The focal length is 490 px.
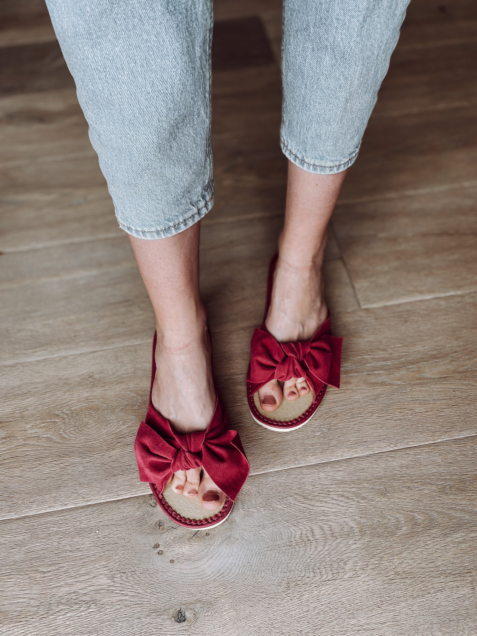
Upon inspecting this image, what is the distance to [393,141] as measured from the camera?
1.20 meters

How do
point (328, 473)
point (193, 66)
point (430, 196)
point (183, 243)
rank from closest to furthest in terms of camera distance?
point (193, 66), point (183, 243), point (328, 473), point (430, 196)

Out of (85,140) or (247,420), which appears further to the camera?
(85,140)

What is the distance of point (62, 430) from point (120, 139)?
1.64 feet

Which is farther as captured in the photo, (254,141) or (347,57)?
(254,141)

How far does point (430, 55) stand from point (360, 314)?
36.7 inches

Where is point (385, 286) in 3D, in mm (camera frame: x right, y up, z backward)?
(286, 61, -959)

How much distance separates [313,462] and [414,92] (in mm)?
1050

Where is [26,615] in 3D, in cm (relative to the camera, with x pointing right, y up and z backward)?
(-28, -39, -64)

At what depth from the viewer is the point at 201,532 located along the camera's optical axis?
2.31ft

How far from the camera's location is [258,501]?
723 mm

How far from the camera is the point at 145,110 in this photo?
0.48 meters

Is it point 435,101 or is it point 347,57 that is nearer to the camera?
point 347,57

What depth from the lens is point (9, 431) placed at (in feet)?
2.63

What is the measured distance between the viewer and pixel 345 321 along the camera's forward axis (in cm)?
92

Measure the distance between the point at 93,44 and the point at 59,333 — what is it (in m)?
0.58

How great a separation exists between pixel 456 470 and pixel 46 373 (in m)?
0.69

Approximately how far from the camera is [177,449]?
2.34ft

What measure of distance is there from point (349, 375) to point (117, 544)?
0.45 meters

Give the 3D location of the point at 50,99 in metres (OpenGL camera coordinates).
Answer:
(-0.51, 0.60, -1.34)

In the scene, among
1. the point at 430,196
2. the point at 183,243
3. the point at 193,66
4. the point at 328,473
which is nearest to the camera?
the point at 193,66

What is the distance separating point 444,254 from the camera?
1.00 metres

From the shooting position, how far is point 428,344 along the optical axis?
883 millimetres
